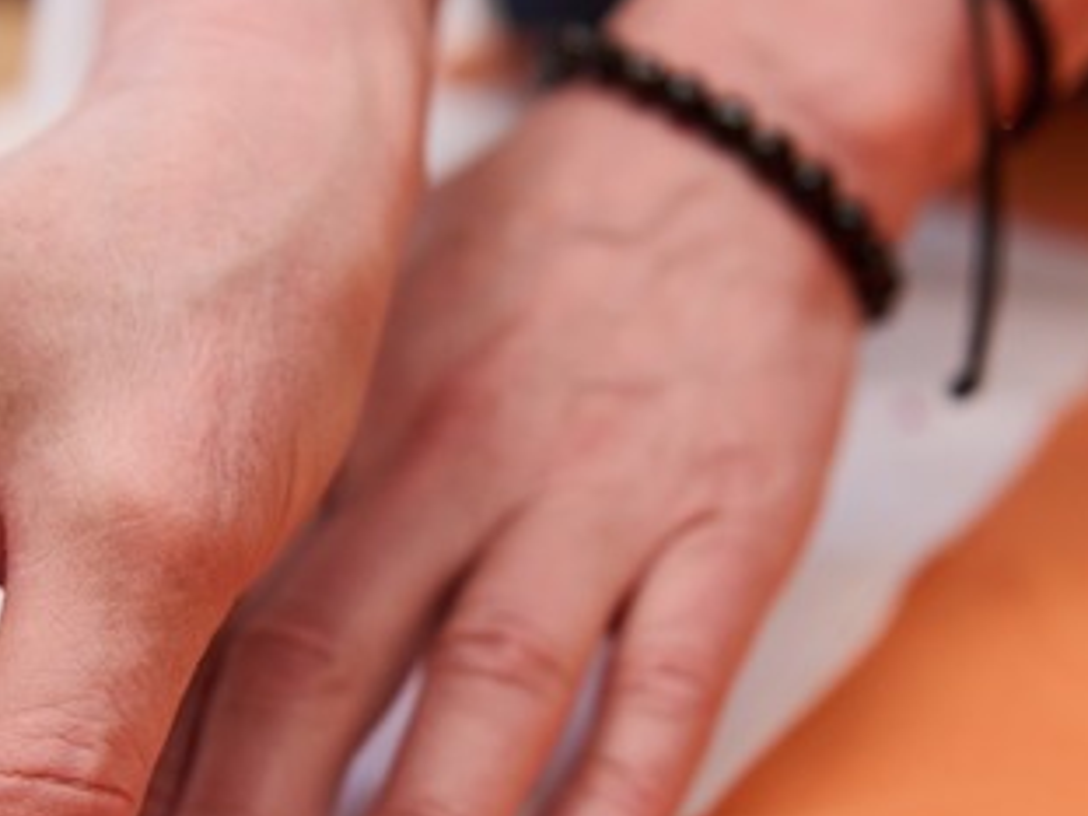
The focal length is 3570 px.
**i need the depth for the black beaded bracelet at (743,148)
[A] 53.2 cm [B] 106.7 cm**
A

